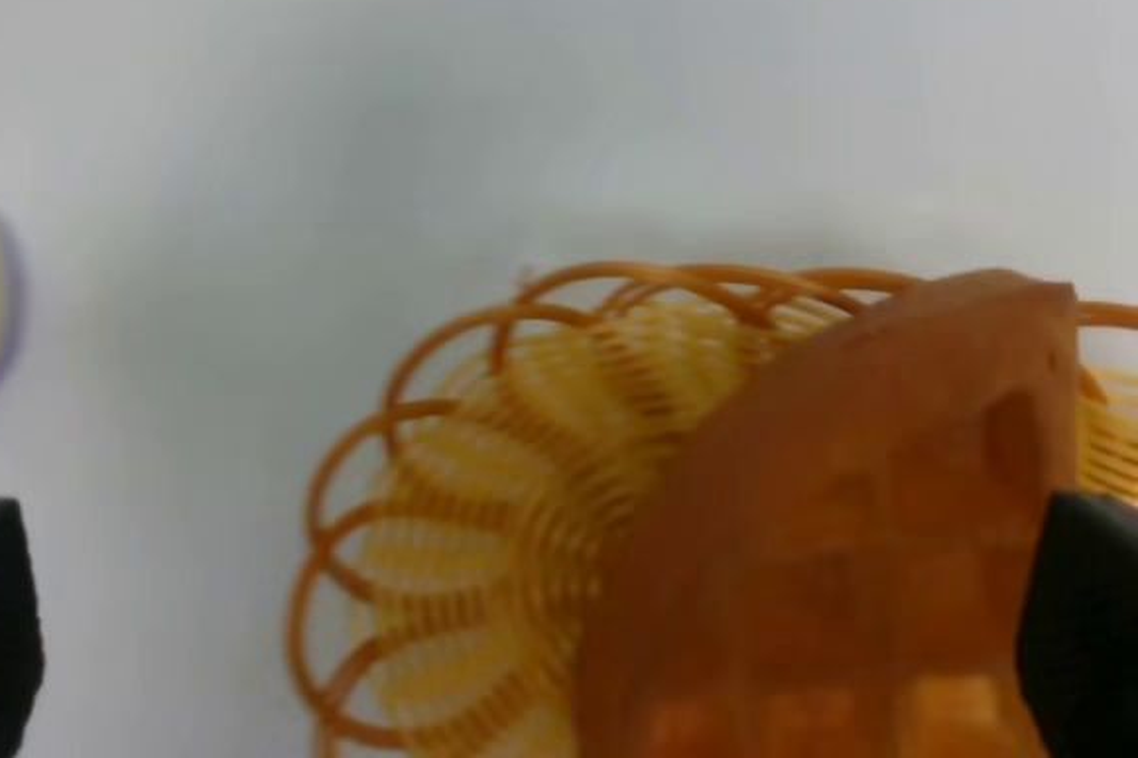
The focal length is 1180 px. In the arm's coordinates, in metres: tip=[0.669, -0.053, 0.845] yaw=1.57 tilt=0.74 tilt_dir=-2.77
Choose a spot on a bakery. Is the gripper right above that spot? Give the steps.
Bakery: pixel (841, 542)
Spot straight below the gripper: (672, 613)
Offset right in the image ≈ 0.025 m
Offset up in the image ≈ 0.010 m
Image right, in the arm's axes = (cos(yaw), sin(yaw)) = (cos(1.57), sin(1.57)) = (0.001, 1.000)
Image up, in the arm's axes = (-sin(yaw), cos(yaw)) = (-1.000, 0.001)
Move = offset right * image right + offset up * image up = 0.025 * (0.001, 1.000) + 0.010 * (-1.000, 0.001) = (-0.010, 0.025) m
New position = tip + move = (0.669, -0.053) + (-0.010, 0.025) = (0.659, -0.028) m
Length of the move = sqrt((-0.010)^2 + 0.025^2) = 0.027 m
Lined up (within 0.02 m)? 0.027 >= 0.02, so no
